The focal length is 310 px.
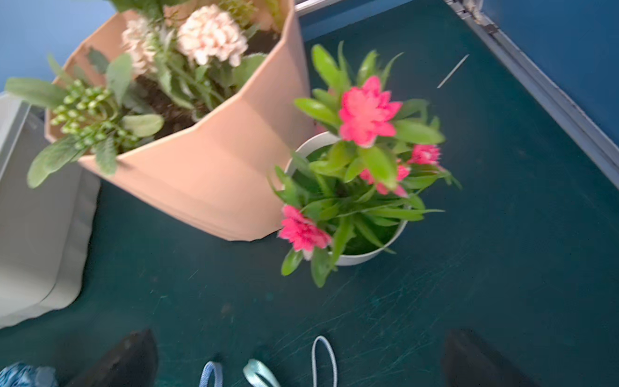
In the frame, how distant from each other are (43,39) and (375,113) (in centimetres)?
49.1

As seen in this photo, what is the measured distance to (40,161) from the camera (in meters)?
0.180

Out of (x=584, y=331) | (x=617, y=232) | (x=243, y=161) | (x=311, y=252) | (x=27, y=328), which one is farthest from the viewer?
(x=27, y=328)

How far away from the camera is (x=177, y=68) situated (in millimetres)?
201

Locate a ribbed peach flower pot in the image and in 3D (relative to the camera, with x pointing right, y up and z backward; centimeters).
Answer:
(224, 172), at (-6.1, 1.5, -21.9)

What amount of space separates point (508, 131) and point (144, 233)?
431 millimetres

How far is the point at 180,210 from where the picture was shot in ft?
0.790

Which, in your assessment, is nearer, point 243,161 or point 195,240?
point 243,161

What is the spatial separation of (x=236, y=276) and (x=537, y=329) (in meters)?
0.260

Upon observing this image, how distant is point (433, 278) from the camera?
287mm

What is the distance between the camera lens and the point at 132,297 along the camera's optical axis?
1.116ft

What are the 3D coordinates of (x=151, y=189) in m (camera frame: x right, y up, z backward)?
(-0.107, 0.003, -0.207)

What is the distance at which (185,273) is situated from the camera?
34.1cm

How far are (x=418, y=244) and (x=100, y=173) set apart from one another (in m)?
0.263

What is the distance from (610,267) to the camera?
265 mm

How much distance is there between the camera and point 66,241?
347mm

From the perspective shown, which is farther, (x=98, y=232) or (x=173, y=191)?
(x=98, y=232)

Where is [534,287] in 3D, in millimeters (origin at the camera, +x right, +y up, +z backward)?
(181, -70, -268)
